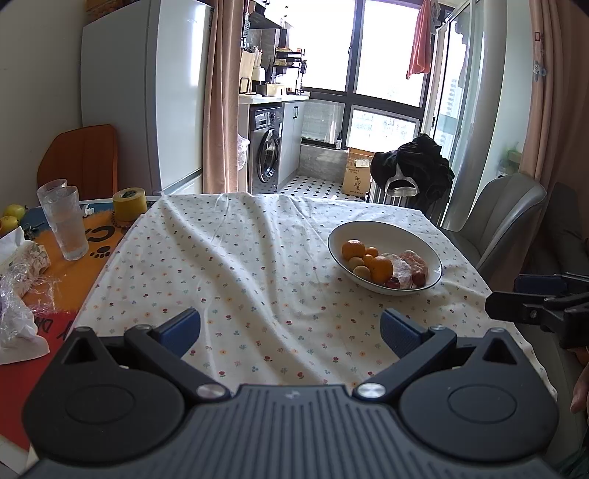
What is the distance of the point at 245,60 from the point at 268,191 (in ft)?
3.500

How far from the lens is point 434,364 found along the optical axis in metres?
0.070

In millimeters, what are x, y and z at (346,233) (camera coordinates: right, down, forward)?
(101, -23, 500)

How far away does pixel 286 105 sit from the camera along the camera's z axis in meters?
2.150

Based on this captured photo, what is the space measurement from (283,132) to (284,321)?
2184 mm

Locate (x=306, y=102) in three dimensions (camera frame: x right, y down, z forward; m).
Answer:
(0.167, -1.552, 2.683)

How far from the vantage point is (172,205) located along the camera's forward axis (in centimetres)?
60.0

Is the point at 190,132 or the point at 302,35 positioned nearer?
the point at 190,132

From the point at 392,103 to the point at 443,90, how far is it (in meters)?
0.732

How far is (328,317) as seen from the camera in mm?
364

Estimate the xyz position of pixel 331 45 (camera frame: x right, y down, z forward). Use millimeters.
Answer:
(429, -2131, 2316)

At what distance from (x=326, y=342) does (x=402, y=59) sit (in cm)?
288.0

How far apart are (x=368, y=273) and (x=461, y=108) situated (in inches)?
61.79

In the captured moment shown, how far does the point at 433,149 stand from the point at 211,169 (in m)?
1.157

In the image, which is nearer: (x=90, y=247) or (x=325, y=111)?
(x=90, y=247)

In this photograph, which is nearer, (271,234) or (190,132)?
(271,234)

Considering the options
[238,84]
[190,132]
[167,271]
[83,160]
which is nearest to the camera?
[167,271]

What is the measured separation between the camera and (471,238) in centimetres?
120.3

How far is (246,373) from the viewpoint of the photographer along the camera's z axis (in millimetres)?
279

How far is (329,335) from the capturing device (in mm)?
338

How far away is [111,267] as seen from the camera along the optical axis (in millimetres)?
381

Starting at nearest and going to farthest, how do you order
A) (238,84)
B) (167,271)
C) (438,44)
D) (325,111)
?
(167,271)
(238,84)
(438,44)
(325,111)

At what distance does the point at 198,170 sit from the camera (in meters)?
1.271
